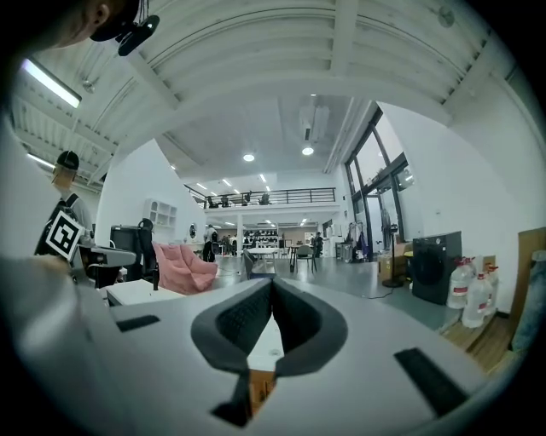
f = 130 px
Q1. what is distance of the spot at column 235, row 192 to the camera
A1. 947.8cm from the camera.

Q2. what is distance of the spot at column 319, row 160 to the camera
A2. 639.8cm from the camera.

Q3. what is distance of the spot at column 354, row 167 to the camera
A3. 471.3cm from the camera.

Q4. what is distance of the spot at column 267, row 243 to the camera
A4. 648.4cm from the camera.

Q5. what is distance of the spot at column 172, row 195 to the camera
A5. 325.3cm from the camera.

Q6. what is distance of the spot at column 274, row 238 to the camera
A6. 650.3cm from the camera.

